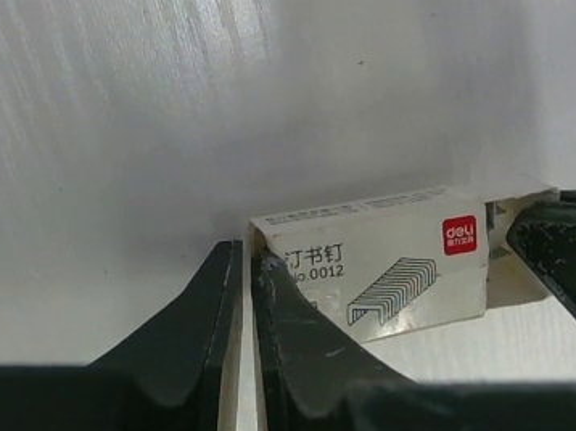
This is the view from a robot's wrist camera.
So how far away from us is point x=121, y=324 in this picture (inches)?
5.7 in
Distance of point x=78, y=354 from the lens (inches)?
5.6 in
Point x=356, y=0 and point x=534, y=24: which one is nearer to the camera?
point x=356, y=0
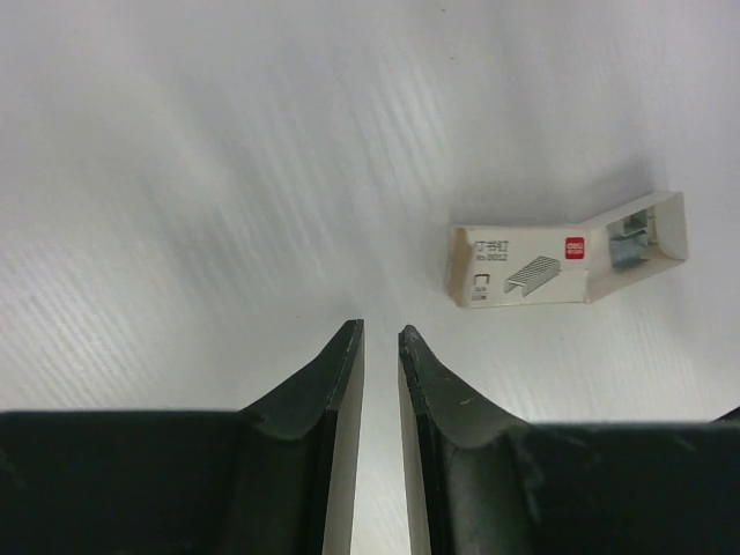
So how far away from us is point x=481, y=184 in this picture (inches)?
6.9 in
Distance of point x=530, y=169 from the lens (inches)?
7.0 in
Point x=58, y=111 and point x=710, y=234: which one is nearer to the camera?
point x=58, y=111
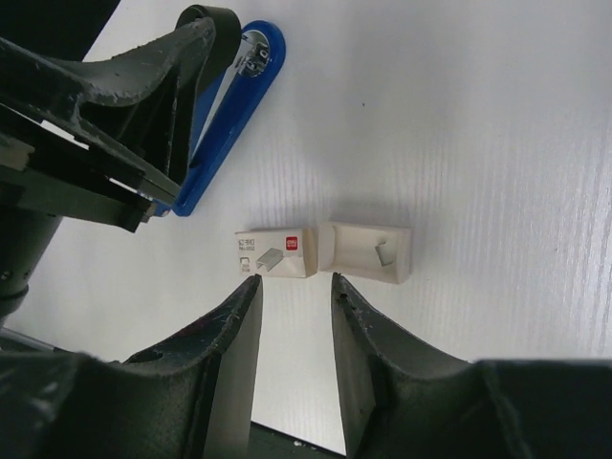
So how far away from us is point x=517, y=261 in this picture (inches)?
7.5 in
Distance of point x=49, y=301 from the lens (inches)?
16.8 in
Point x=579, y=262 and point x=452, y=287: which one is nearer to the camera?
point x=579, y=262
